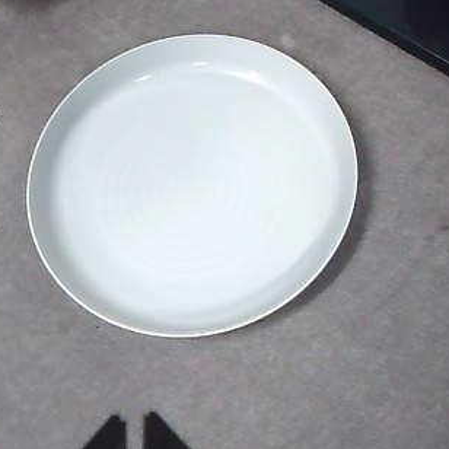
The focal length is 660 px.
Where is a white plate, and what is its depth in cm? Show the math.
Pixel: (193, 188)
Opposite edges: (28, 185), (354, 185)
Size in pixels = 354 - 28 = 326 px
Real size ~ 18.4 cm
Depth = focal length * real size / size in pixels = 660 * 18.4 / 326 = 37.3 cm
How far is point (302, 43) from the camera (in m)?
0.40
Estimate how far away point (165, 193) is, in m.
0.38
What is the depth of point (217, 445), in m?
0.34
